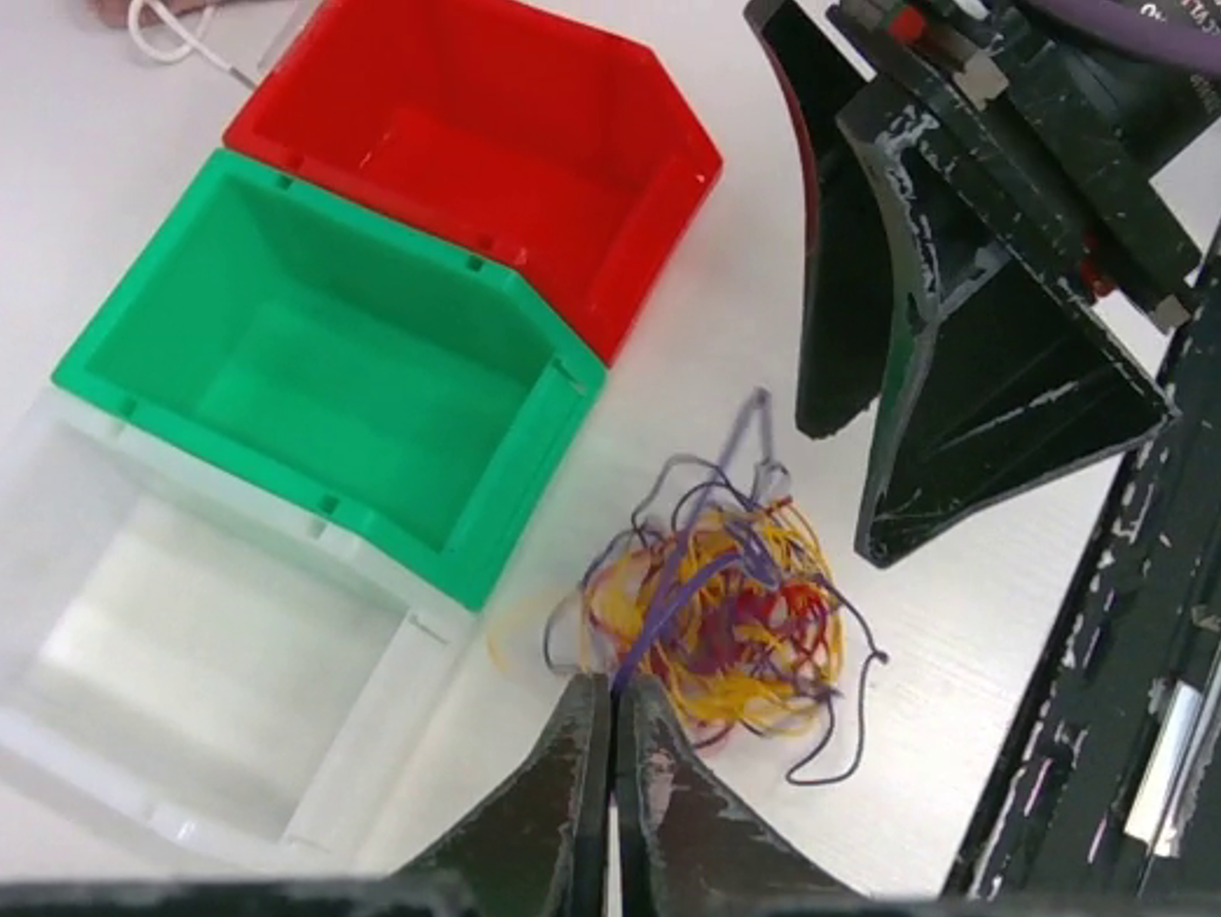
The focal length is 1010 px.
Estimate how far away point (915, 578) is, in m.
0.442
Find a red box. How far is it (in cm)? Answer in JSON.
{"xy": [492, 120], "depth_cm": 49.3}
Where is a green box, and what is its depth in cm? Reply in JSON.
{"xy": [326, 349], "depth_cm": 47.1}
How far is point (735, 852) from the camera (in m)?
0.082
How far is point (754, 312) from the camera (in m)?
0.478
